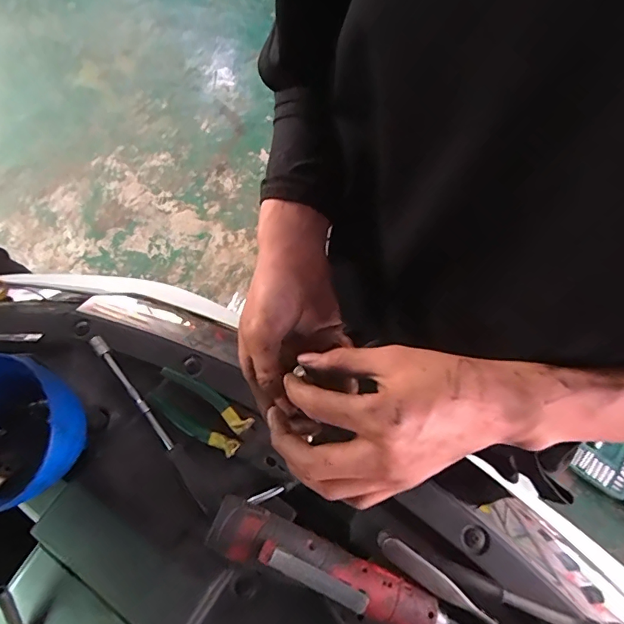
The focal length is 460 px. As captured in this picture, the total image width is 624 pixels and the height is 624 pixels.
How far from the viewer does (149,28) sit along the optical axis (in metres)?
2.081

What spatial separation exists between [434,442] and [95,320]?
1.594 ft

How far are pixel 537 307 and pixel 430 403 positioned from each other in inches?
3.44

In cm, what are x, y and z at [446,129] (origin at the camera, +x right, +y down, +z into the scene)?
(7.2, -9.8, 25.9)

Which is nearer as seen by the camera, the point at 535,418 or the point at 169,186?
the point at 535,418

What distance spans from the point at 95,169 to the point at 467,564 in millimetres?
1817

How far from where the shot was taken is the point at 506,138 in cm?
25.6

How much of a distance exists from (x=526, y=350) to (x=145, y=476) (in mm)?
399

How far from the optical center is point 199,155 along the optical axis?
1763 mm

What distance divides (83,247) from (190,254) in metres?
0.399

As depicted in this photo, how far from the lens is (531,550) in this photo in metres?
1.174

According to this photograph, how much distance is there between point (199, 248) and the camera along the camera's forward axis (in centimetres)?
157.6

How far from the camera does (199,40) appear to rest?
2.036m

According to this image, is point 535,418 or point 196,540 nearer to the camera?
point 535,418

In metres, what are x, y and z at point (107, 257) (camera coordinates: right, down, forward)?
(-0.701, -0.186, 1.566)

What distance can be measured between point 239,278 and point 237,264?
44 millimetres

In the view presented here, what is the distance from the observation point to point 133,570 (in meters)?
0.439

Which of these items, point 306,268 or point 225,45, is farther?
point 225,45

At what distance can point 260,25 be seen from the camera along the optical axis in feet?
6.662

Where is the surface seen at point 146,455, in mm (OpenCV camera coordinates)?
(-183, 158, 495)

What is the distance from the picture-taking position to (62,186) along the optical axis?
171.7 centimetres

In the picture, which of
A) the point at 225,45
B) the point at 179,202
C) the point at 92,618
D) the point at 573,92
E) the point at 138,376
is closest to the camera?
the point at 573,92

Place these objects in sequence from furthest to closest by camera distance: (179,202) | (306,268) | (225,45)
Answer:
(225,45) > (179,202) > (306,268)
